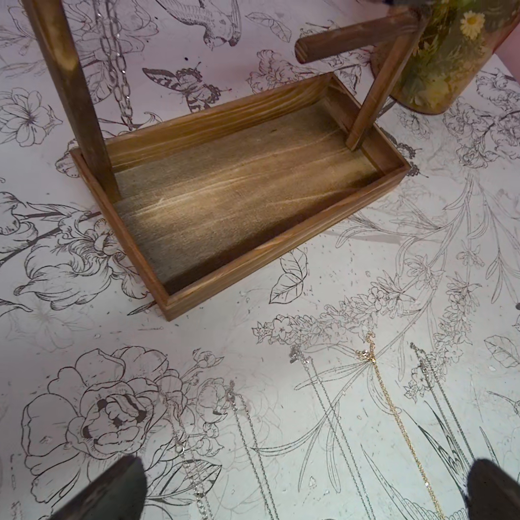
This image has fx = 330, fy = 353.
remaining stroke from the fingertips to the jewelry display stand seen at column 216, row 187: 11 in
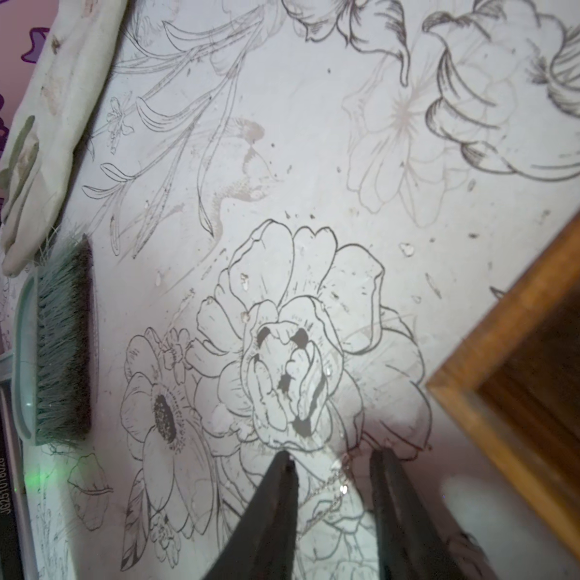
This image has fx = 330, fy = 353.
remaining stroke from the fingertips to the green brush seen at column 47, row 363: 4 in
